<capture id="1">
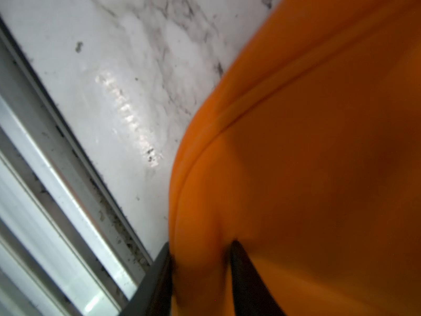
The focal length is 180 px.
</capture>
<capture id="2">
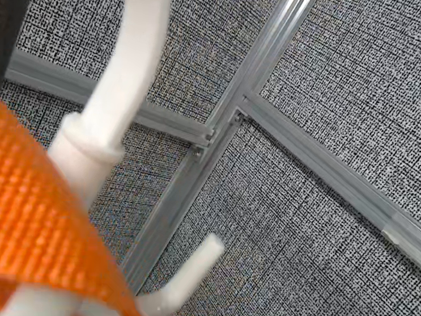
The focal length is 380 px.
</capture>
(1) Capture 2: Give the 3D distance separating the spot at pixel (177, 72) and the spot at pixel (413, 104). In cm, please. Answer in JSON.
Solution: {"answer_cm": 31.9}
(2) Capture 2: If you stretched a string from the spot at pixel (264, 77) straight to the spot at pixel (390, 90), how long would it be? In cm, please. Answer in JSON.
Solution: {"answer_cm": 20.3}
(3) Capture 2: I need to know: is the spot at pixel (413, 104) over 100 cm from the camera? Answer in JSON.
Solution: {"answer": false}
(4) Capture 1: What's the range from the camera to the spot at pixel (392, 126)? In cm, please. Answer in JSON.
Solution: {"answer_cm": 7.7}
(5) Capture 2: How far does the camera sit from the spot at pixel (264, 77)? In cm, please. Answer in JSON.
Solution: {"answer_cm": 64.0}
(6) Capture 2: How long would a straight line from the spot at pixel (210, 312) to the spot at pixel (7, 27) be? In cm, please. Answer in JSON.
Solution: {"answer_cm": 59.1}
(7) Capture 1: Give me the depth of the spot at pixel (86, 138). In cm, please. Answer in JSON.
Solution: {"answer_cm": 7.7}
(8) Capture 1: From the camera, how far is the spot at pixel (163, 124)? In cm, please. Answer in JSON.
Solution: {"answer_cm": 7.8}
